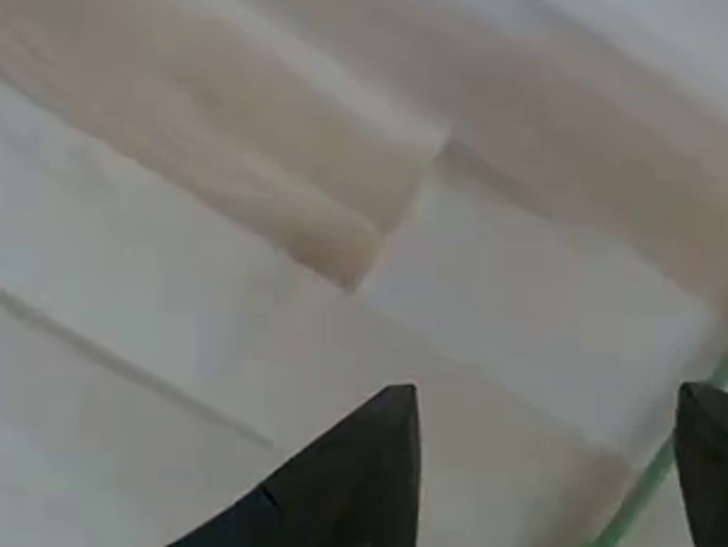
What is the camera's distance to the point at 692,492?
92mm

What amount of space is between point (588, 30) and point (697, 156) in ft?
0.12

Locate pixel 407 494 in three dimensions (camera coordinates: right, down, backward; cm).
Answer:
(0.5, 2.5, -8.8)

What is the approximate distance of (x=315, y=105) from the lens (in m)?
0.18

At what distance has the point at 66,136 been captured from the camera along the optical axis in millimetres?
193

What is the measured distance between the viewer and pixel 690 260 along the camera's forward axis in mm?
174

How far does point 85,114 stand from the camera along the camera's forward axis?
191 millimetres

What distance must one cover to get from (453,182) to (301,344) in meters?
0.05

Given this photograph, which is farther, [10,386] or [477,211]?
[10,386]

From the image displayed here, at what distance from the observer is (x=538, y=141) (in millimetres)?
175

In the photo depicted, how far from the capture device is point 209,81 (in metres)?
0.18

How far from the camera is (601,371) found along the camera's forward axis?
7.21 inches

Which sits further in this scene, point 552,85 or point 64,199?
point 64,199

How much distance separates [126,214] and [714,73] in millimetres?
140

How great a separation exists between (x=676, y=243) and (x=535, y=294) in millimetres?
35

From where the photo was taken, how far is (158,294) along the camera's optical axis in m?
0.20

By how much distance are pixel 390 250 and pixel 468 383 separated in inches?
1.48

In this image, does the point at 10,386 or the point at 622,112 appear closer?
the point at 622,112

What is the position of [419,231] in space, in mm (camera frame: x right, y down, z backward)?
(14, -10, -184)

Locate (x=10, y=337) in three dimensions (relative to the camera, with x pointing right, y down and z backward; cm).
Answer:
(-8.6, 1.6, -20.6)

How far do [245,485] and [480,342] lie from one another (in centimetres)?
7.1
